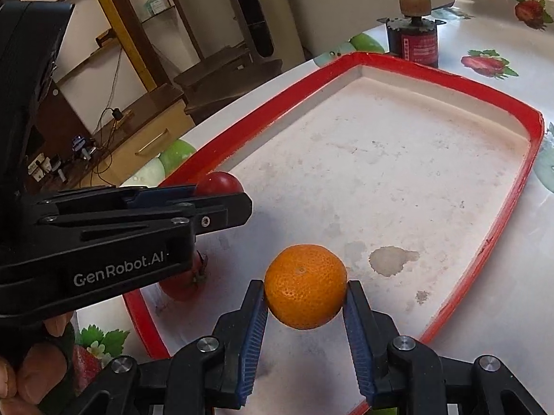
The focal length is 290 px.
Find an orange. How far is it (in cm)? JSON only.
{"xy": [304, 281], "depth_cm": 10.8}
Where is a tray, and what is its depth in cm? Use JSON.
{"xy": [399, 166], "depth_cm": 20.1}
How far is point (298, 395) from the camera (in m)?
0.128
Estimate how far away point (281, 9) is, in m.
1.548
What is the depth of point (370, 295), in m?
0.152
